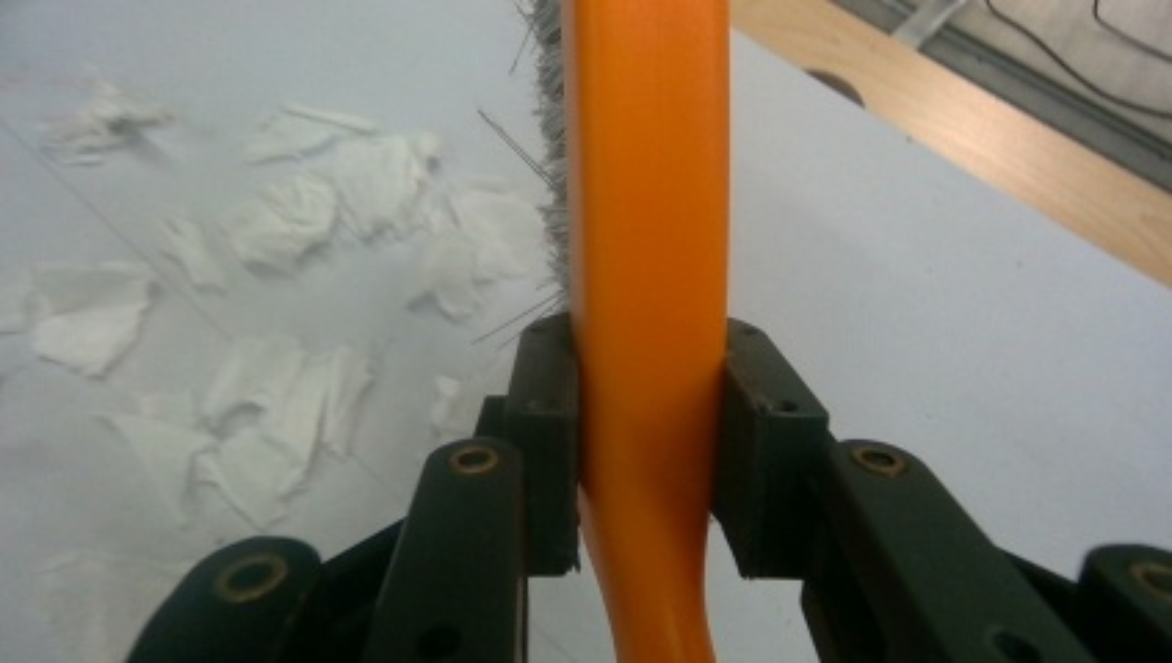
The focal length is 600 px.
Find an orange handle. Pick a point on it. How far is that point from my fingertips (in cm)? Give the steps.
Where the fingertips would meet: pixel (632, 365), depth: about 11.2 cm
Orange handle: pixel (645, 48), depth: about 7.9 cm
Ahead = object depth - fingertip depth = 7.9 - 11.2 = -3.3 cm
Right of the fingertips: about -0.1 cm
Down from the fingertips: about -4.4 cm
Distance = sqrt(ahead^2 + right^2 + down^2) = sqrt((-3.3)^2 + (-0.1)^2 + (-4.4)^2) = 5.5 cm
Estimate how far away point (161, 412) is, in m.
0.210
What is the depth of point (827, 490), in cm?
7.1
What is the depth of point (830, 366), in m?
0.250
